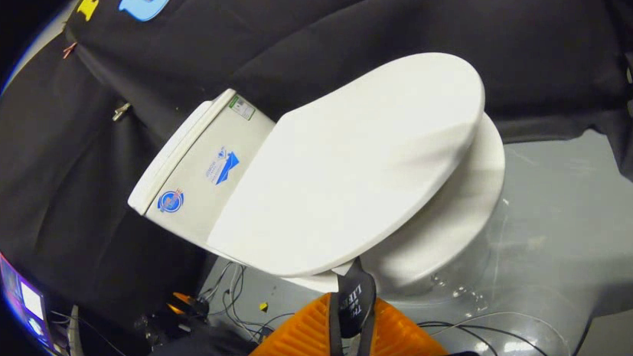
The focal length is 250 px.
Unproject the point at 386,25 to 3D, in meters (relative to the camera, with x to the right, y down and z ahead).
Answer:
(0.144, -0.413, 0.466)

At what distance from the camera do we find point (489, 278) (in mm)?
411

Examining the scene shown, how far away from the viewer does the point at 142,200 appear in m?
0.408

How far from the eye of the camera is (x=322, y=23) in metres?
0.511

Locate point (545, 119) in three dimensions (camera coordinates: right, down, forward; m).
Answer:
(0.619, -0.209, 0.460)

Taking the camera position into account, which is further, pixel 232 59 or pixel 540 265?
pixel 232 59

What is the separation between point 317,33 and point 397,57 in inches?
8.46

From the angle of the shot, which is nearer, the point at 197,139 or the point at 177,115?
the point at 197,139

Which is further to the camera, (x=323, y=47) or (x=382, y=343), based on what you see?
(x=323, y=47)

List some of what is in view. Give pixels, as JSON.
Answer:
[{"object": "black pull strap", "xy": [352, 292]}, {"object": "lit screen", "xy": [26, 298]}]

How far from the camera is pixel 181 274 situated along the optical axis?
1.189 meters

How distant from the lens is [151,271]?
1.035 m

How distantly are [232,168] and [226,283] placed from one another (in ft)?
3.082

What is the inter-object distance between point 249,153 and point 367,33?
42.9 cm

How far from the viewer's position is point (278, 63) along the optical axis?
664 mm

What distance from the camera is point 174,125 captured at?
43.45 inches

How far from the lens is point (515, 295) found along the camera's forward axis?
1.122ft

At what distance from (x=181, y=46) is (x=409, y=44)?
2.462ft
